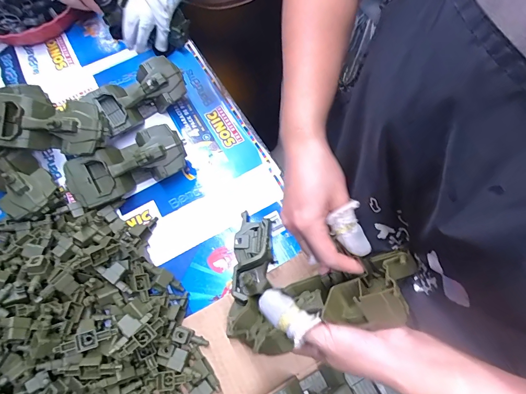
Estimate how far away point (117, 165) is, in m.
0.482
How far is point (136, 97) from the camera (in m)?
0.535
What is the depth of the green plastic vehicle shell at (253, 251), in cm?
47.6
